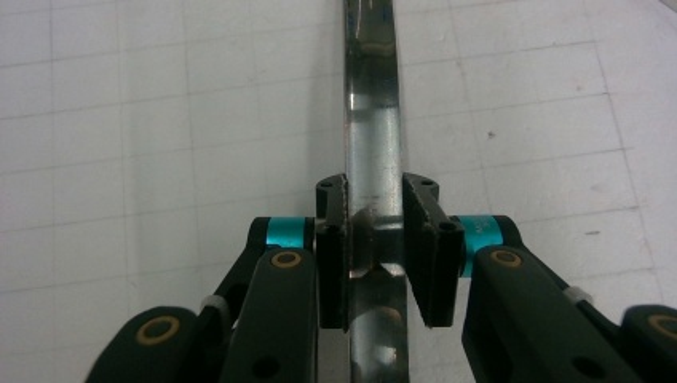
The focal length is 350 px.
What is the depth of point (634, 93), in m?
0.12
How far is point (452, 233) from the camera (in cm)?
6.9
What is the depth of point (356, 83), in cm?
9.4
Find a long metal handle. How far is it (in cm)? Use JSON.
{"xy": [379, 355], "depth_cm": 7.8}
